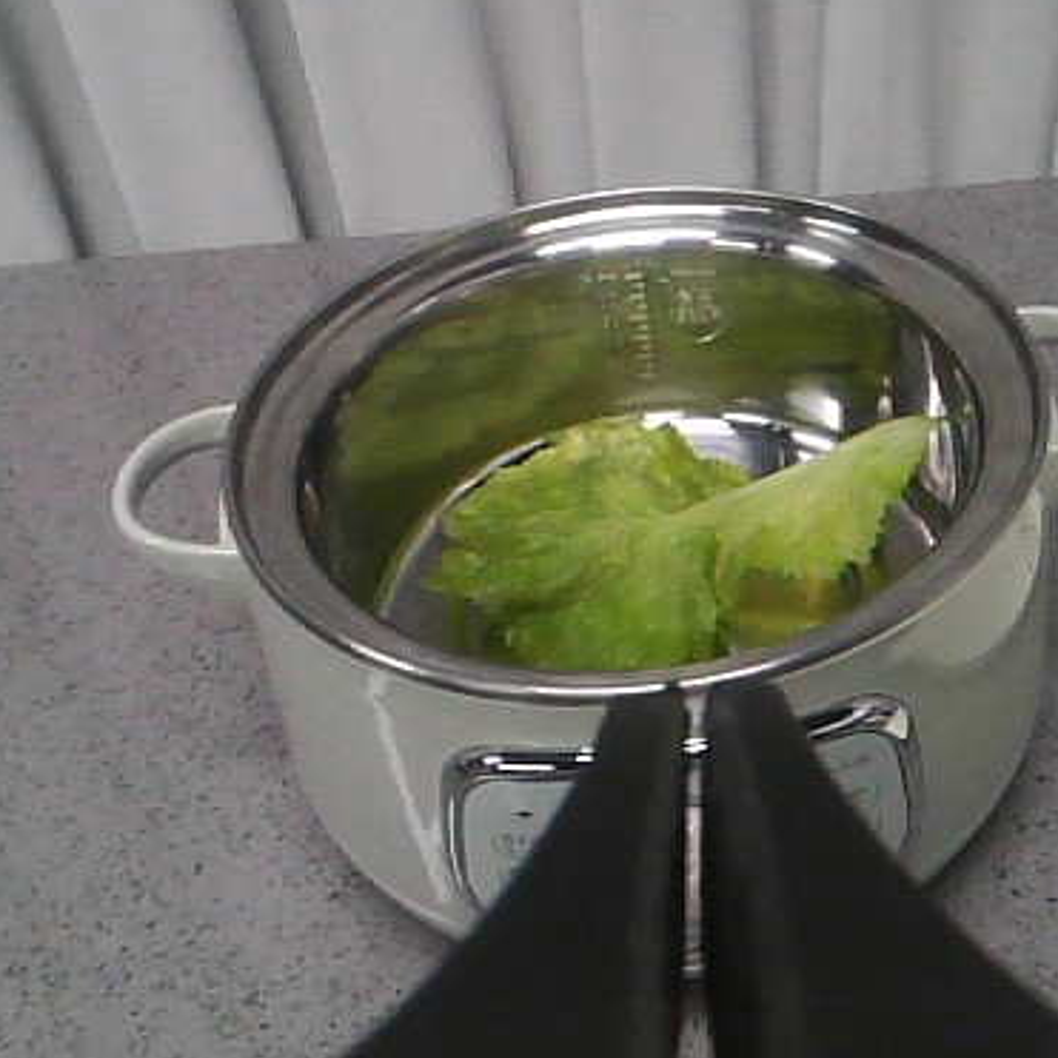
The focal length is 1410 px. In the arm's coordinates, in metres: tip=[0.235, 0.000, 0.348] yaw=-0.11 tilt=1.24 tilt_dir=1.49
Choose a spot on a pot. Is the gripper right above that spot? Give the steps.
Pot: pixel (768, 323)
Going straight down, the gripper lands: below the picture
Error right in the picture ≈ 0.022 m
Error up in the picture ≈ 0.329 m
Picture right, in the arm's axes = (cos(yaw), sin(yaw)) = (cos(-0.11), sin(-0.11)) = (0.994, -0.110)
Picture up, in the arm's axes = (-sin(yaw), cos(yaw)) = (0.110, 0.994)
Move = error right × picture right + error up × picture up = 0.022 × (0.994, -0.110) + 0.329 × (0.110, 0.994) = (0.058, 0.325) m
Target = tip + move = (0.235, 0.000) + (0.058, 0.325) = (0.293, 0.325) m
Distance to move = √(0.058² + 0.325²) = 0.330 m
Lined up (within 0.02 m)? 0.330 ≥ 0.02, so no
